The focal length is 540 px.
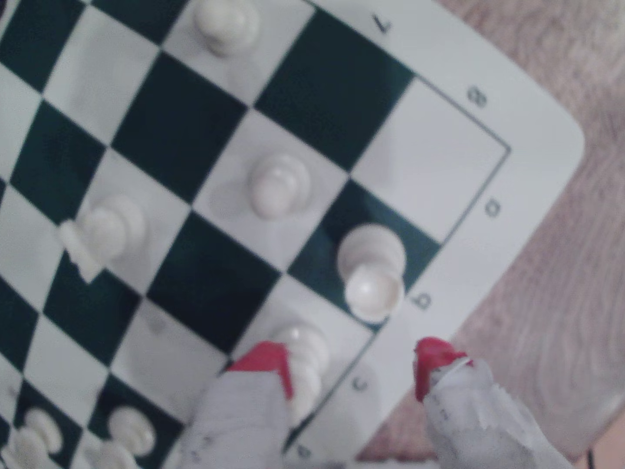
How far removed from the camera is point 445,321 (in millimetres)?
173

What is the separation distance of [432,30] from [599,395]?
5.92 inches

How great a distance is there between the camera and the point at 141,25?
15.4 cm

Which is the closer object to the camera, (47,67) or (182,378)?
(47,67)

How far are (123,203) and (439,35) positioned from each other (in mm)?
114

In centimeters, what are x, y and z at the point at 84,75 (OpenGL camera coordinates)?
(-8.1, 5.5, -15.9)

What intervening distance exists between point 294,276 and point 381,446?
2.91 inches

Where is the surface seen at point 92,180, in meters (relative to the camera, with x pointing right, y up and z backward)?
(-0.078, 0.019, -0.170)

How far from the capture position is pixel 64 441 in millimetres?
201

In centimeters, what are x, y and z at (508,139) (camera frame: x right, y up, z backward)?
(6.0, 3.0, -15.6)

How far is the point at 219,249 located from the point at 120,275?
40 mm

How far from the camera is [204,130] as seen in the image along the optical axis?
0.534 ft

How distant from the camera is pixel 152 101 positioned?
161 millimetres

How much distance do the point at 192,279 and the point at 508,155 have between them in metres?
0.11

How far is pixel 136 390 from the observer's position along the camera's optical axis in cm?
19.0

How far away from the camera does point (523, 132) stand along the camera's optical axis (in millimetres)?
155

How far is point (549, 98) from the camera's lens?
151 millimetres

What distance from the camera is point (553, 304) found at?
0.559 feet

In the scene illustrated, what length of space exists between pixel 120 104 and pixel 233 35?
0.05 meters
